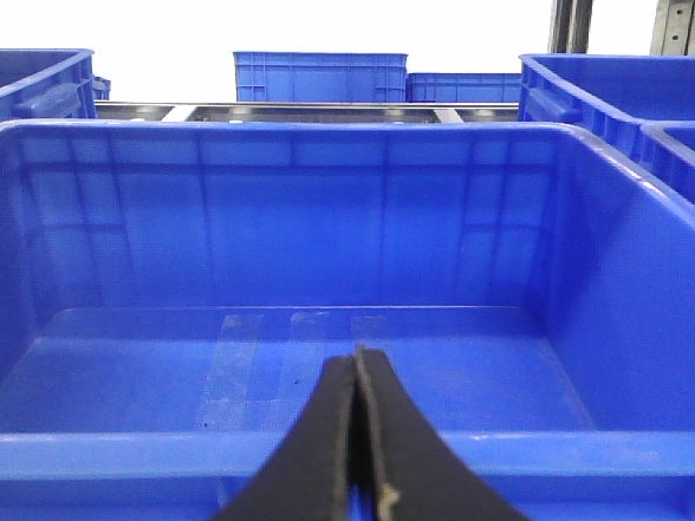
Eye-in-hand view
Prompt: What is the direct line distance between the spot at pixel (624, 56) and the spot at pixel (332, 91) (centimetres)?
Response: 81.9 centimetres

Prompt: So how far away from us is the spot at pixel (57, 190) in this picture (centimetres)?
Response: 43.9 centimetres

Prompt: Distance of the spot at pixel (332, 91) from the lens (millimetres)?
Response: 1419 millimetres

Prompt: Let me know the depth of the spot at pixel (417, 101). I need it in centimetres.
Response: 171.5 centimetres

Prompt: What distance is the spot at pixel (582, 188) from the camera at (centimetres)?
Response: 40.1 centimetres

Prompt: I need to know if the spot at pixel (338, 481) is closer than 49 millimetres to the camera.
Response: No

